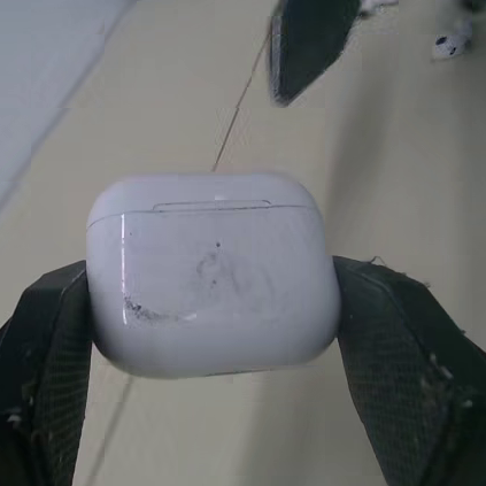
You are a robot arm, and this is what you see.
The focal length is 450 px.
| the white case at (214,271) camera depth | 8 centimeters |
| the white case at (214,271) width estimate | 5 centimeters |
